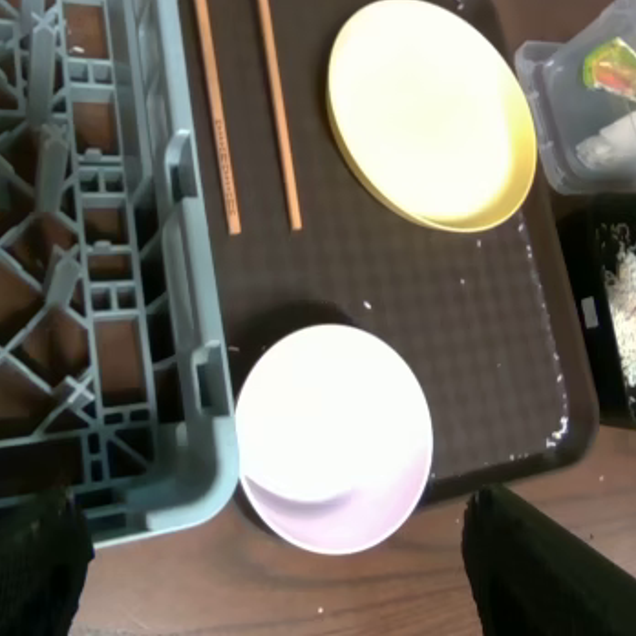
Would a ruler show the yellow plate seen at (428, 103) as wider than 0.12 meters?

yep

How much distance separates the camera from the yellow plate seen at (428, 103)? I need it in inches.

~17.5 inches

